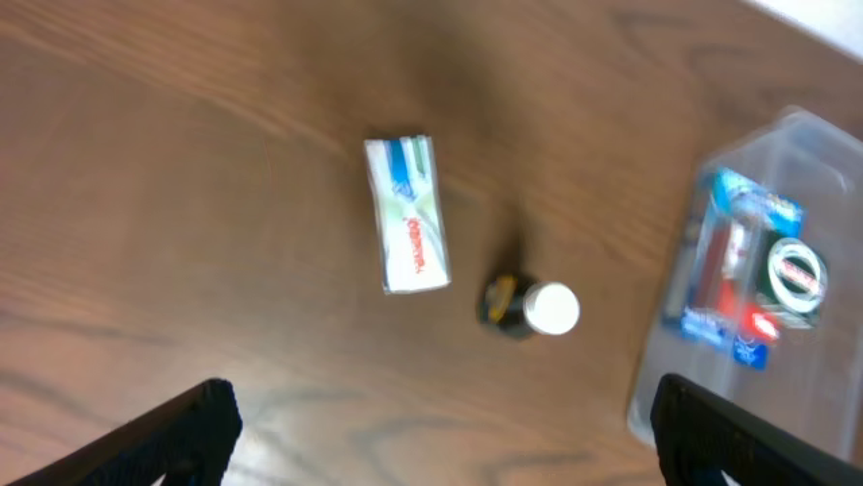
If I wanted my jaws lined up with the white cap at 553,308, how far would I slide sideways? Right 3.0 inches
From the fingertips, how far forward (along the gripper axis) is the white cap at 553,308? 6.7 inches
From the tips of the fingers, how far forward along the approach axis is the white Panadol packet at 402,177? 10.6 inches
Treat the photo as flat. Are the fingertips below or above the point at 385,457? Above
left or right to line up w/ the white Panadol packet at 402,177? Left
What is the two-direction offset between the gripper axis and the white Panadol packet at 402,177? Left 1.1 inches; down 1.4 inches
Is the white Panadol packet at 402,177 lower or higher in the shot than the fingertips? Higher
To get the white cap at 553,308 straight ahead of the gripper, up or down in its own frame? Down
